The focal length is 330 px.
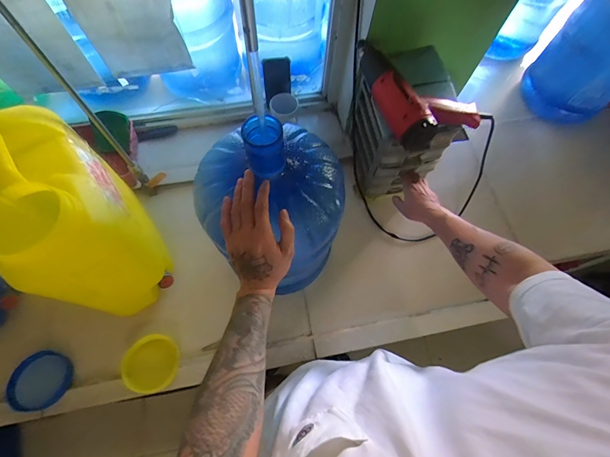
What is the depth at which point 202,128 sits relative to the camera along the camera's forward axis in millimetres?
1007

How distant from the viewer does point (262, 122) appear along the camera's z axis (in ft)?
1.32

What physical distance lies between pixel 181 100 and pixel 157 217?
0.35 m

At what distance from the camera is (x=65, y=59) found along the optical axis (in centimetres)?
77.3

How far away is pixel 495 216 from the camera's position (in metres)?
0.93

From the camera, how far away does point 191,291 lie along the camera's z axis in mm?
1003

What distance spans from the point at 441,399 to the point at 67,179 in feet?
1.96

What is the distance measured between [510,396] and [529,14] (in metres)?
1.34

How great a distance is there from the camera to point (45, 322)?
2.649ft

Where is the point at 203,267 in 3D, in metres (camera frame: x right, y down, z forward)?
(-0.317, 0.123, 1.018)

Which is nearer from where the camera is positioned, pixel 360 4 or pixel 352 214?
pixel 360 4

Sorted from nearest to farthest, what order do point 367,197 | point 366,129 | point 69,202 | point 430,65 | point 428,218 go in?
point 69,202 < point 428,218 < point 430,65 < point 366,129 < point 367,197

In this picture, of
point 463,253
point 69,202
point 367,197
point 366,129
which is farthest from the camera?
point 367,197

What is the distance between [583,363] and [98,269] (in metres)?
0.63

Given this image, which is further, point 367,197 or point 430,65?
point 367,197

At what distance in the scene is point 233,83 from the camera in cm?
91.4

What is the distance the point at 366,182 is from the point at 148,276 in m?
0.58

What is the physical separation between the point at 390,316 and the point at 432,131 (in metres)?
0.45

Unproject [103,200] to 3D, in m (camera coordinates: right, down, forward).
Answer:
(-0.333, -0.046, 0.539)

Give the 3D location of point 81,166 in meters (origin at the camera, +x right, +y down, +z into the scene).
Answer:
(-0.394, -0.109, 0.574)

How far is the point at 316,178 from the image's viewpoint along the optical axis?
501 mm

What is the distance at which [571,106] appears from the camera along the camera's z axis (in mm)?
1111
